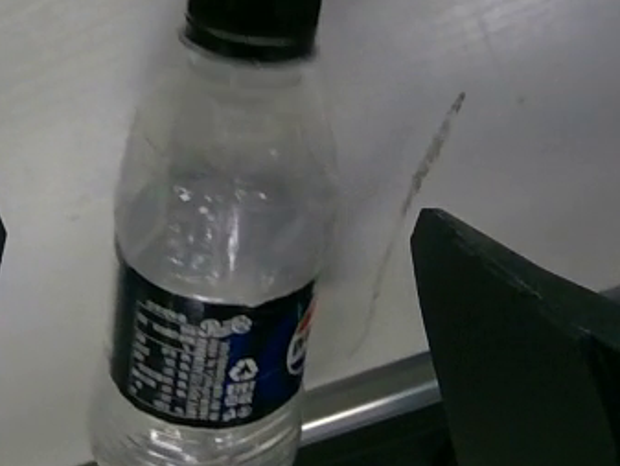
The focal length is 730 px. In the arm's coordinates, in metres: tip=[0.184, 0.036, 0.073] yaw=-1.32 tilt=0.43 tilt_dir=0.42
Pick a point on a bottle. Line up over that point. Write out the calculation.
Bottle: at (229, 174)
Where the gripper would land: (211, 189)
Offset right in the picture ≈ 0.003 m
Offset up in the picture ≈ 0.001 m
Picture right, in the arm's axes = (cos(yaw), sin(yaw)) = (cos(-1.32), sin(-1.32)) = (0.248, -0.969)
Picture up, in the arm's axes = (-sin(yaw), cos(yaw)) = (0.969, 0.248)
Move = offset right · picture right + offset up · picture up = 0.003 · (0.248, -0.969) + 0.001 · (0.969, 0.248) = (0.002, -0.003) m
New position = tip + move = (0.184, 0.036) + (0.002, -0.003) = (0.186, 0.033) m
Length of the move = √(0.002² + (-0.003)²) = 0.004 m
Lined up before the move (within 0.02 m)? 0.004 < 0.02, so yes
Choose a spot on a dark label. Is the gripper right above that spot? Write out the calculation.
Dark label: at (197, 363)
Where the gripper would land: (211, 189)
Offset right in the picture ≈ -0.003 m
Offset up in the picture ≈ -0.043 m
Picture right, in the arm's axes = (cos(yaw), sin(yaw)) = (cos(-1.32), sin(-1.32)) = (0.248, -0.969)
Picture up, in the arm's axes = (-sin(yaw), cos(yaw)) = (0.969, 0.248)
Move = offset right · picture right + offset up · picture up = -0.003 · (0.248, -0.969) + (-0.043) · (0.969, 0.248) = (-0.042, -0.008) m
New position = tip + move = (0.184, 0.036) + (-0.042, -0.008) = (0.142, 0.028) m
Length of the move = √((-0.042)² + (-0.008)²) = 0.043 m
Lined up (within 0.02 m)? 0.043 ≥ 0.02, so no
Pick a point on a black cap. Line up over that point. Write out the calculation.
Black cap: at (254, 4)
Where the gripper would land: (211, 189)
Offset right in the picture ≈ 0.008 m
Offset up in the picture ≈ 0.040 m
Picture right, in the arm's axes = (cos(yaw), sin(yaw)) = (cos(-1.32), sin(-1.32)) = (0.248, -0.969)
Picture up, in the arm's axes = (-sin(yaw), cos(yaw)) = (0.969, 0.248)
Move = offset right · picture right + offset up · picture up = 0.008 · (0.248, -0.969) + 0.040 · (0.969, 0.248) = (0.041, 0.002) m
New position = tip + move = (0.184, 0.036) + (0.041, 0.002) = (0.225, 0.038) m
Length of the move = √(0.041² + 0.002²) = 0.041 m
Lined up before the move (within 0.02 m)? 0.041 ≥ 0.02, so no
